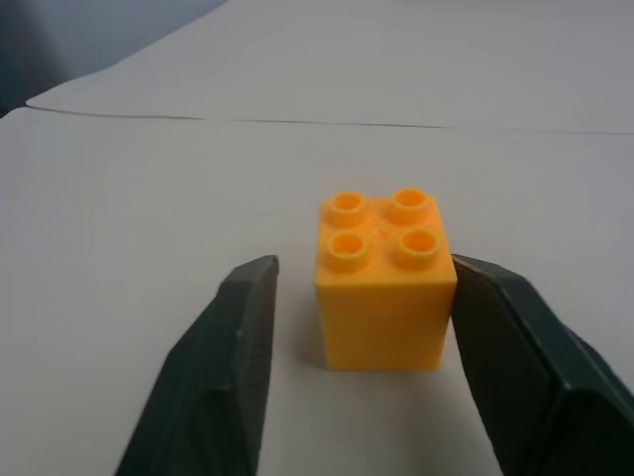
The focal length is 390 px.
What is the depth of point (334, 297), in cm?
8.7
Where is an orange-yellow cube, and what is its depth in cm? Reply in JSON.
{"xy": [385, 282], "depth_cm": 8.3}
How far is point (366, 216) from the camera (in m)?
0.098
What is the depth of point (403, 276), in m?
0.084
